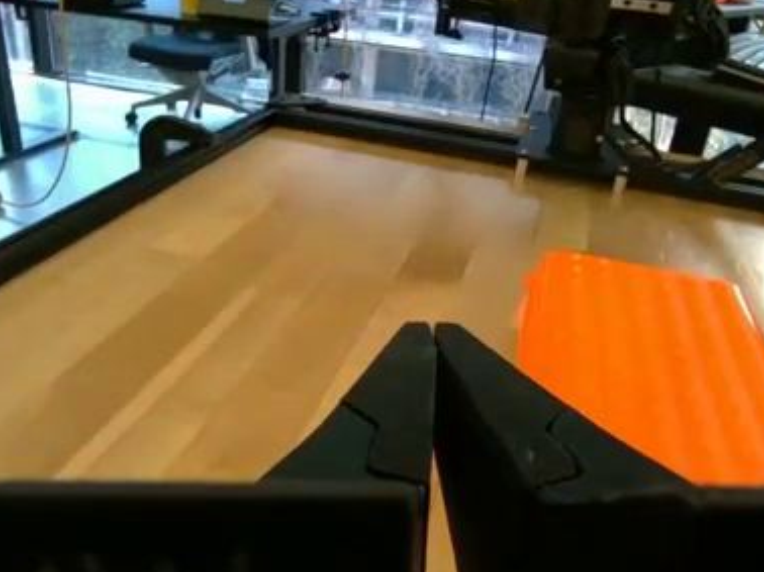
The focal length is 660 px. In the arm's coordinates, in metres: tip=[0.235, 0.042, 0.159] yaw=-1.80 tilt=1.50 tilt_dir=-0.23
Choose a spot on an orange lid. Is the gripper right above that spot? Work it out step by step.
Orange lid: at (655, 360)
Going straight down, the gripper lands: below the picture
Error right in the picture ~ 0.139 m
Error up in the picture ~ 0.176 m
Picture right, in the arm's axes = (cos(yaw), sin(yaw)) = (cos(-1.80), sin(-1.80)) = (-0.227, -0.974)
Picture up, in the arm's axes = (-sin(yaw), cos(yaw)) = (0.974, -0.227)
Move = error right * picture right + error up * picture up = 0.139 * (-0.227, -0.974) + 0.176 * (0.974, -0.227) = (0.140, -0.175) m
Target = tip + move = (0.235, 0.042) + (0.140, -0.175) = (0.375, -0.133) m
Length of the move = sqrt(0.140**2 + (-0.175)**2) = 0.224 m
Lined up (within 0.02 m)? 0.224 >= 0.02, so no
